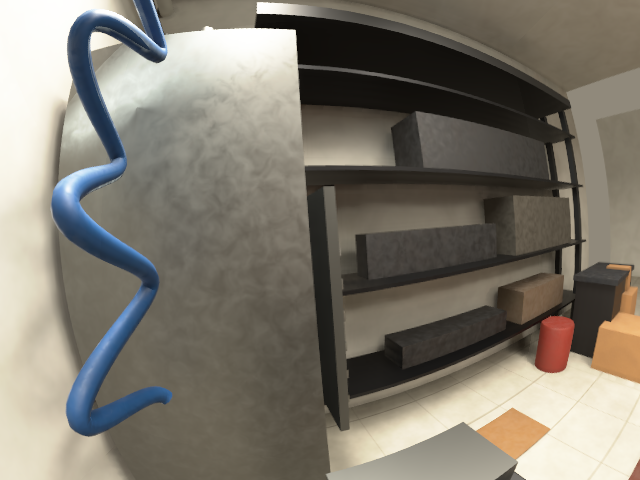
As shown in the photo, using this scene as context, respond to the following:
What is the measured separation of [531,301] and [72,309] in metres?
3.100

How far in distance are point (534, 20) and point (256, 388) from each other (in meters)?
3.880

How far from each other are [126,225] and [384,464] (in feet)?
3.134

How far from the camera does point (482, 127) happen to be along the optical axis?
1.790 m

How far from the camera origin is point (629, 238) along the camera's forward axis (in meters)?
3.375

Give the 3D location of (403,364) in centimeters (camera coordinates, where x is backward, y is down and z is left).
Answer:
(-167.7, 83.0, -55.7)

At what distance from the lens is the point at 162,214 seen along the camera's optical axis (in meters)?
0.734

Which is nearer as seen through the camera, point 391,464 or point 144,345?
point 391,464

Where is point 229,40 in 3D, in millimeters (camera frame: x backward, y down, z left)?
(-762, -694, 315)

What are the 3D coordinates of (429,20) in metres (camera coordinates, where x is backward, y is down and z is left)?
(-2.107, -2.277, -1.136)

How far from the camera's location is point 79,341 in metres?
0.649

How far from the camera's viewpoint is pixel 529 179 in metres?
1.854

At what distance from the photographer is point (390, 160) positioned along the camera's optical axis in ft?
6.602

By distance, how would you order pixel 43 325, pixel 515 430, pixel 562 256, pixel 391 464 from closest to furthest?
1. pixel 391 464
2. pixel 43 325
3. pixel 515 430
4. pixel 562 256

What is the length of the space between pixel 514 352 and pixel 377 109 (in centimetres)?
277.7

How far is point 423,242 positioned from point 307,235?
1.156 meters

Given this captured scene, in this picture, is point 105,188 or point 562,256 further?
point 562,256

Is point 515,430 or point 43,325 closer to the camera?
point 43,325

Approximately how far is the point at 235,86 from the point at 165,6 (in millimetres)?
1717

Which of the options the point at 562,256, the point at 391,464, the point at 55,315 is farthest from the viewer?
the point at 562,256

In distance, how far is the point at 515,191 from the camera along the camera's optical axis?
2.438m

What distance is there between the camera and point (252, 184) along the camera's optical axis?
80.5cm

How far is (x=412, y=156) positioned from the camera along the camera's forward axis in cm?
173.5
